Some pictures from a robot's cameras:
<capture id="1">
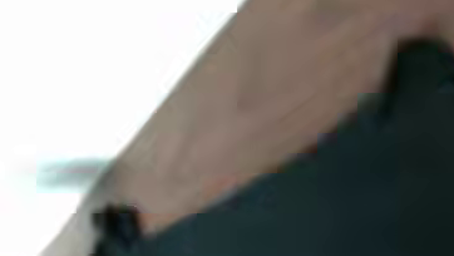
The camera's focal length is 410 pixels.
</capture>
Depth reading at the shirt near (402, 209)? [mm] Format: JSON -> {"value_mm": 202}
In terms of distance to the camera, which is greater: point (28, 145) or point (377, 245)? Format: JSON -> {"value": "point (28, 145)"}
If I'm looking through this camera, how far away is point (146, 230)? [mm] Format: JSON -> {"value_mm": 469}
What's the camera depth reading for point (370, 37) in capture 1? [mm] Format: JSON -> {"value_mm": 238}
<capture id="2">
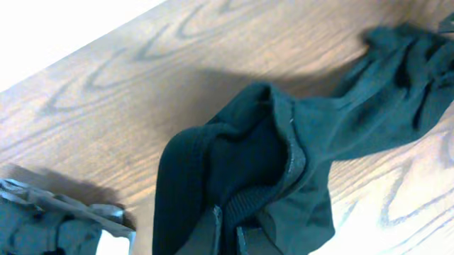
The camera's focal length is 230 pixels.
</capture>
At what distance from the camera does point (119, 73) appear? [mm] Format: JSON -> {"value_mm": 445}
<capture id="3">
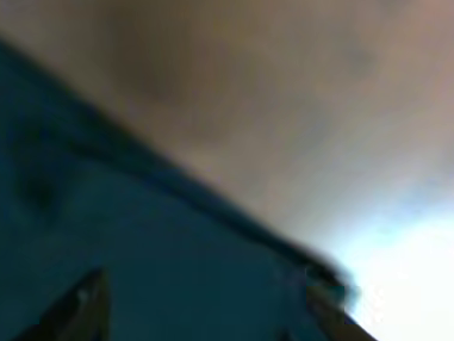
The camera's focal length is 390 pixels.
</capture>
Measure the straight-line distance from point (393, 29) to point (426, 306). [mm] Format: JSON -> {"value_mm": 121}
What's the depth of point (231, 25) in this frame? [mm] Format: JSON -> {"value_mm": 172}
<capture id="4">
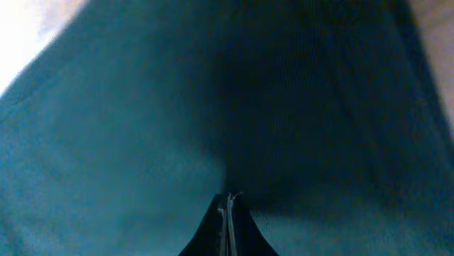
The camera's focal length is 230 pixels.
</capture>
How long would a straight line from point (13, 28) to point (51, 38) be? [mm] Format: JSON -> {"value_mm": 31}
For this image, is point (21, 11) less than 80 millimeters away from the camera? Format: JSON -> {"value": false}
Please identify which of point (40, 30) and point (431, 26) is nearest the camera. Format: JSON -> {"value": "point (431, 26)"}
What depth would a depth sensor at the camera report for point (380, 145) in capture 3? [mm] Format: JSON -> {"value_mm": 173}
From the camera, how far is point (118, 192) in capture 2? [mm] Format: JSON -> {"value_mm": 378}
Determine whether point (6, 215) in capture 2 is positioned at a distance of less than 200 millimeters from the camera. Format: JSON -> {"value": false}
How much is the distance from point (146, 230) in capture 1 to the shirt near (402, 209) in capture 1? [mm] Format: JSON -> {"value_mm": 333}
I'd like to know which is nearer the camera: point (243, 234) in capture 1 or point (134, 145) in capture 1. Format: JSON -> {"value": "point (243, 234) in capture 1"}
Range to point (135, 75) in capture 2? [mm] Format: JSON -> {"value_mm": 442}
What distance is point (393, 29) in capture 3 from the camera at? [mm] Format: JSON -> {"value_mm": 165}
